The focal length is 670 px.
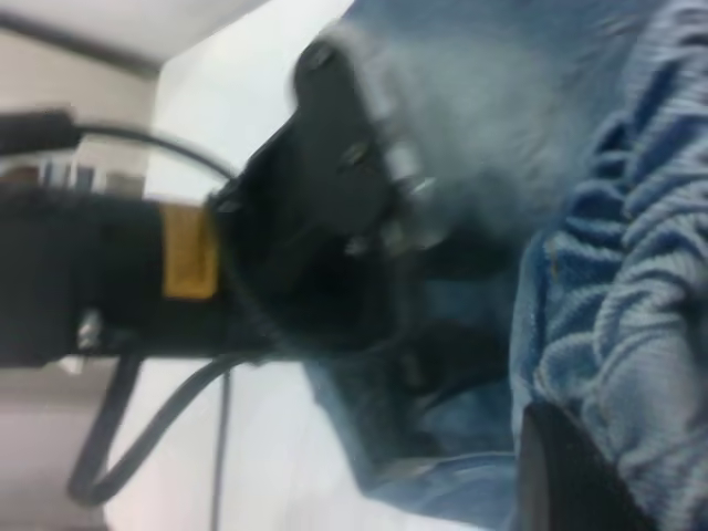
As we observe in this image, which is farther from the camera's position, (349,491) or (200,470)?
(200,470)

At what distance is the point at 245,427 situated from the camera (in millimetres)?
552

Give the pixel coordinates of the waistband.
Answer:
[618, 267]

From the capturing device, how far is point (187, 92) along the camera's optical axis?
80.7cm

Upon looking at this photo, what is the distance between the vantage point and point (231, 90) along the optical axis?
69.1 cm

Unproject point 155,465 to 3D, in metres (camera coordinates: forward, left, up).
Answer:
(0.722, 0.206, -0.206)

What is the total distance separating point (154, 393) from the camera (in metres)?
0.760

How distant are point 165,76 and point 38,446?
2689mm

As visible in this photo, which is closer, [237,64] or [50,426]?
[237,64]

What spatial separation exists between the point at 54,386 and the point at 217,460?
2.836m

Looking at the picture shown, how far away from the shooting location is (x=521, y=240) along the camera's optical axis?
11.16 inches

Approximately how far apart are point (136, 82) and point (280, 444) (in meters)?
0.699

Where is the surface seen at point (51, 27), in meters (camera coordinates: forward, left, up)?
(0.890, 0.389, 0.321)

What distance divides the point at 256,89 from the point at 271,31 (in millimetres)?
54

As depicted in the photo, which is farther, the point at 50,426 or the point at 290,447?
the point at 50,426

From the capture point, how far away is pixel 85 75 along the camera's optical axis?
965 mm

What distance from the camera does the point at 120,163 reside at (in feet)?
3.246

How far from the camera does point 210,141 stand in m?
0.722
